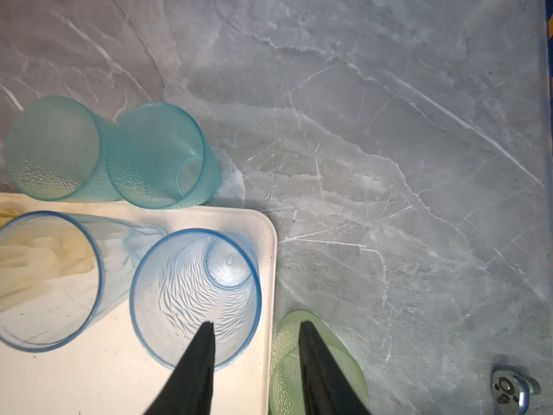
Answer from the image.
Q: How far must the arm move sideways so the gripper is aligned with the frosted blue tumbler near 59,263? Roughly is fine.
A: Left: 0.17 m.
Q: gripper cam: up or down to line up with the tray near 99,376?
A: Down.
Q: Forward gap along the gripper's axis between gripper tips and the frosted blue tumbler near 59,263? Roughly is fine.
A: 0.10 m.
Q: By how much, and which way, is the tray off to the side of the gripper? Roughly is fine.
A: Left: 0.19 m.
Q: Determine the axial distance between the fingertips and the tray. Roughly is fine.
A: 0.10 m.
